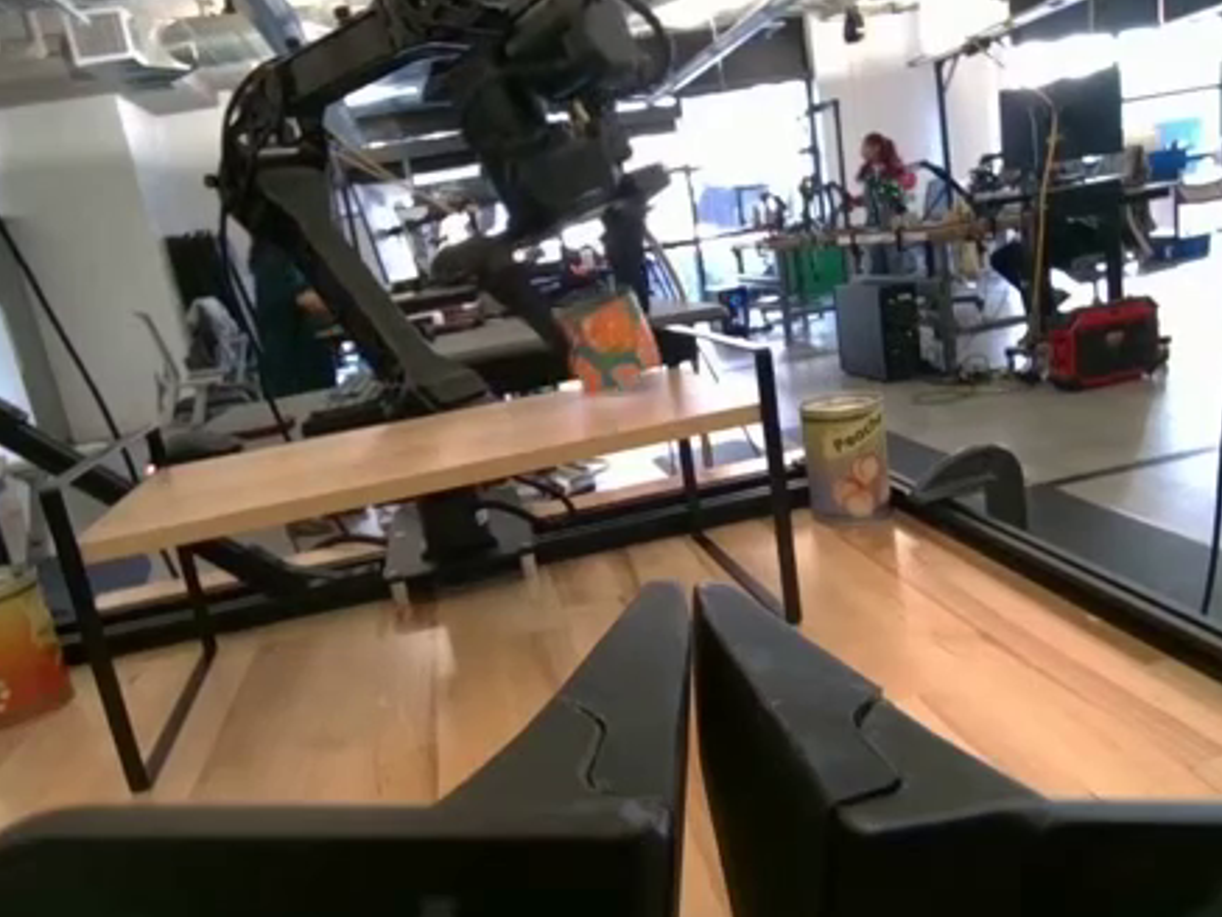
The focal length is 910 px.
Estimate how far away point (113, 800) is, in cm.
50.7
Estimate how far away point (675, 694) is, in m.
0.075
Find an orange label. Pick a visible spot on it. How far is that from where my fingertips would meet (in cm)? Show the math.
Where the fingertips would meet: at (700, 614), depth ≈ 10.9 cm
Orange label: at (611, 336), depth ≈ 63.9 cm
Forward = object depth − fingertip depth = 63.9 − 10.9 = 53.0 cm
Right of the fingertips ≈ -1.1 cm
Down from the fingertips ≈ -10.5 cm
Straight-line distance = √(forward² + right² + down²) = √(53.0² + (-1.1)² + (-10.5)²) = 54.0 cm
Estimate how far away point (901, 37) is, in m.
4.839
